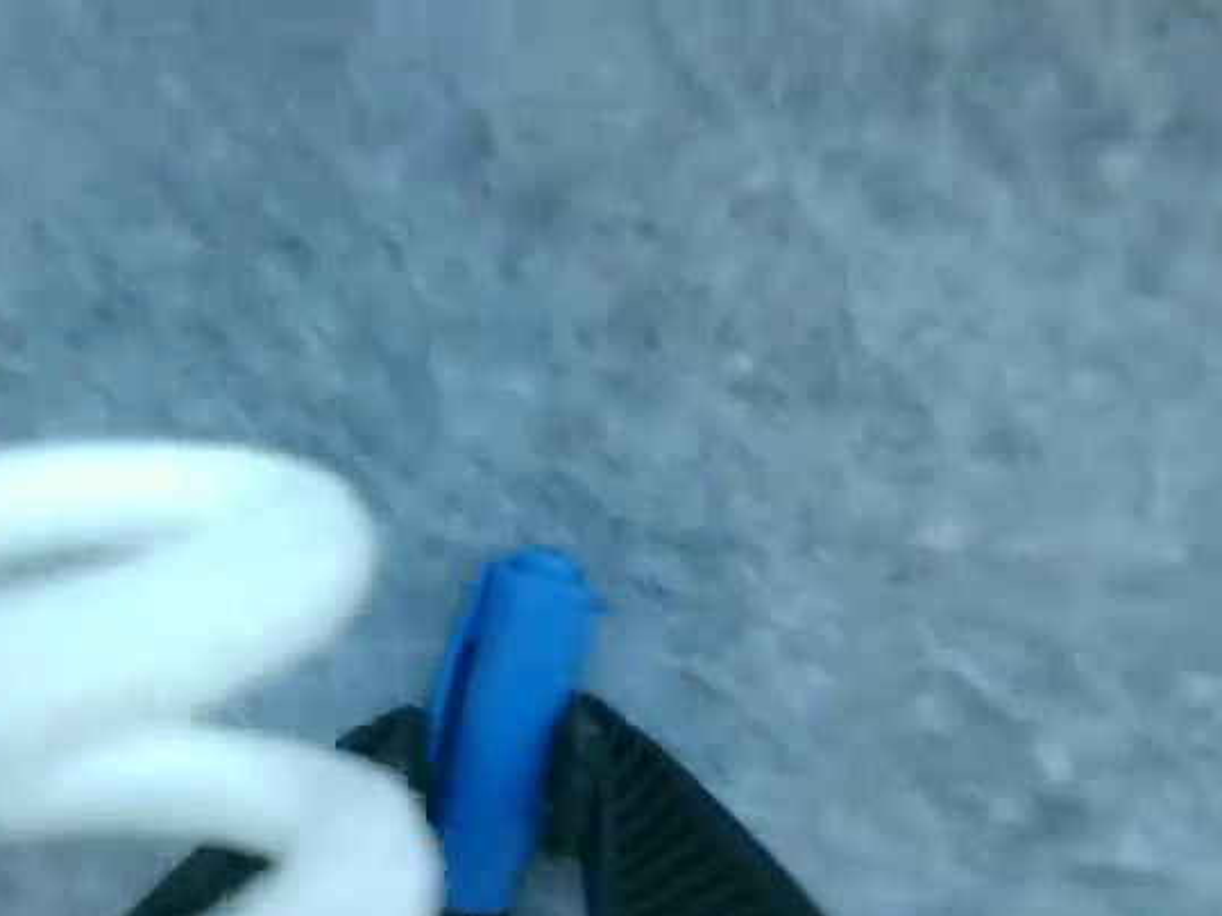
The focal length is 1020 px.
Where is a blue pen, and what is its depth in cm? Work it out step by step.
Location: (508, 679)
Edge pixels: (429, 806), (538, 835)
Apparent size = sqrt((538 - 429)^2 + (835 - 806)^2) = 113 px
Real size ≈ 1.3 cm
Depth = focal length * real size / apparent size = 1020 * 1.3 / 113 = 11.7 cm
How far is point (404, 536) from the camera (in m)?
0.122
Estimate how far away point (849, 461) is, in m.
0.114
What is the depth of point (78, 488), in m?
0.123
